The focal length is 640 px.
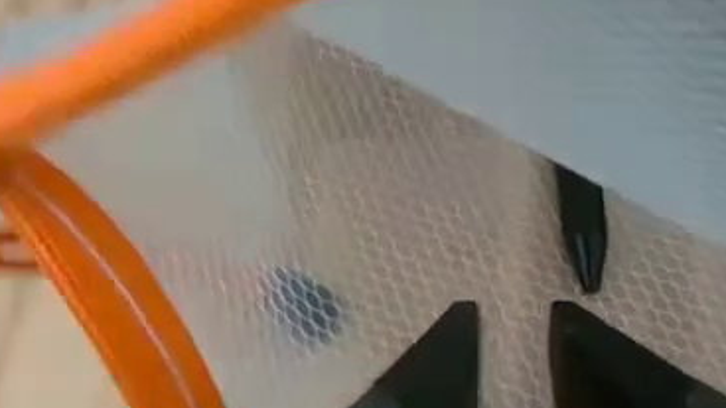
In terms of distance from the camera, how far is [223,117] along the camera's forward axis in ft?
0.563

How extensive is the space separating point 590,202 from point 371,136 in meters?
0.056

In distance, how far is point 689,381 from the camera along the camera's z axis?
0.229ft

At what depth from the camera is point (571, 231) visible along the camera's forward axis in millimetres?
139

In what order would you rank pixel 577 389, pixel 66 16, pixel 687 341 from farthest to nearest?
pixel 66 16 → pixel 687 341 → pixel 577 389

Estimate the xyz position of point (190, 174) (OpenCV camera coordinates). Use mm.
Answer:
(-42, -7, 167)

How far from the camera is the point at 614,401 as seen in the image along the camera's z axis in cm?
7.1

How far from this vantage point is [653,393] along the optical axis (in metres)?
0.067

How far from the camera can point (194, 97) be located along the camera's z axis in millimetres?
175

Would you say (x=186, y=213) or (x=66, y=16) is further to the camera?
(x=66, y=16)

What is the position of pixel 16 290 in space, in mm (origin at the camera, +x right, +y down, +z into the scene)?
(-83, 21, 166)

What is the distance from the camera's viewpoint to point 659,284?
5.25 inches

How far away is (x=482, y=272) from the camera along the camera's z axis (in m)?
0.144

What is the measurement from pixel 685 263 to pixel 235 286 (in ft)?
0.336

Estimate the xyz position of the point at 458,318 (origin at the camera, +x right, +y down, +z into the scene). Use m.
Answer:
(0.015, 0.017, 0.095)

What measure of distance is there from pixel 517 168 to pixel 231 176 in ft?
0.231

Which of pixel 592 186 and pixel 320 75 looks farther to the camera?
pixel 320 75

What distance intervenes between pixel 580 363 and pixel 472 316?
2.0 cm

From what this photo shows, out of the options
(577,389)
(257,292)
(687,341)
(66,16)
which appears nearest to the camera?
(577,389)

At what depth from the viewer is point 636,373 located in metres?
0.073

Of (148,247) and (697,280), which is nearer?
(697,280)

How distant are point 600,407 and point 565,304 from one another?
0.087 feet

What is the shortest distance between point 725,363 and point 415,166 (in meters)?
0.082
